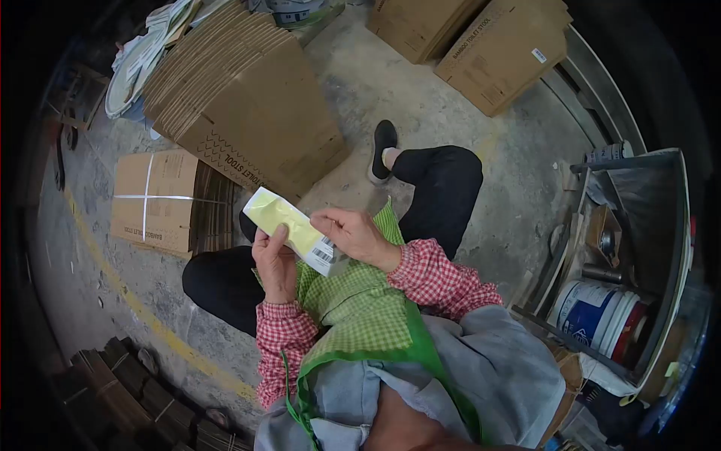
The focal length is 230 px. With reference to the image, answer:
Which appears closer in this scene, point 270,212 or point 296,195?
point 270,212

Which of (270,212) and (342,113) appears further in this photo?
(342,113)

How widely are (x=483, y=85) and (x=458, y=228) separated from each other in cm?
72.3

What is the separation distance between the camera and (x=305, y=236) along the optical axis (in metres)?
0.355

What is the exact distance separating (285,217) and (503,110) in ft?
3.508

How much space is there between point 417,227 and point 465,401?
1.142 ft

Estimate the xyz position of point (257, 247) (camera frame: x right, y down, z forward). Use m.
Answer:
(-0.182, 0.025, 0.352)

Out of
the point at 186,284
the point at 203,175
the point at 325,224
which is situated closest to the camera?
the point at 325,224

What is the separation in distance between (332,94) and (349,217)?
0.685 meters

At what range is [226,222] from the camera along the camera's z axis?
741 mm

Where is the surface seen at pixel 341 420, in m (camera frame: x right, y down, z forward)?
(-0.025, 0.183, 0.169)

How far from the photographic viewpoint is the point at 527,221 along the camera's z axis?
2.971ft

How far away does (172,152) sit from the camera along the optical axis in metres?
0.489

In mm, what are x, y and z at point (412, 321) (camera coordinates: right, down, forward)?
(59, 117, 284)

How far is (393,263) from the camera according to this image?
33.5 cm

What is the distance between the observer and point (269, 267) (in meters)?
0.331

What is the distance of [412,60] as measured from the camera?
78.3cm

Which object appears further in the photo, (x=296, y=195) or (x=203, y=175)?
(x=296, y=195)

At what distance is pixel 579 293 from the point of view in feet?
1.980

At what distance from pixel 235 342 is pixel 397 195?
0.918 metres

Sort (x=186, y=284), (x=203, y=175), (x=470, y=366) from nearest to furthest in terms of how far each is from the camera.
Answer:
1. (x=470, y=366)
2. (x=186, y=284)
3. (x=203, y=175)

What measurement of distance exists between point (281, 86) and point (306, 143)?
21.3cm

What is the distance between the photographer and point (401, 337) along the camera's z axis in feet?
0.831
